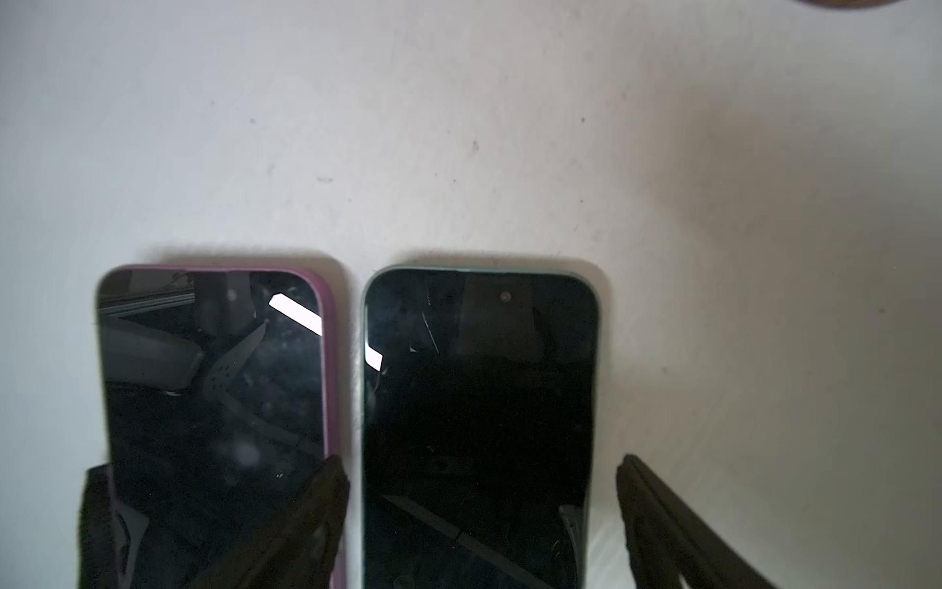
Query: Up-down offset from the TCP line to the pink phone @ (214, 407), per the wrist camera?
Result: 0.010 m up
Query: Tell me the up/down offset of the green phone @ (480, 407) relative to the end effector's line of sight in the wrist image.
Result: 0.010 m up
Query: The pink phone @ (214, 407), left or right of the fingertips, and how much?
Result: 0.084 m to the left
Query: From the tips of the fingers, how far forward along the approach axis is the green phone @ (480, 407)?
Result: 0.015 m
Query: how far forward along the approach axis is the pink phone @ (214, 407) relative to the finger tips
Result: 0.014 m
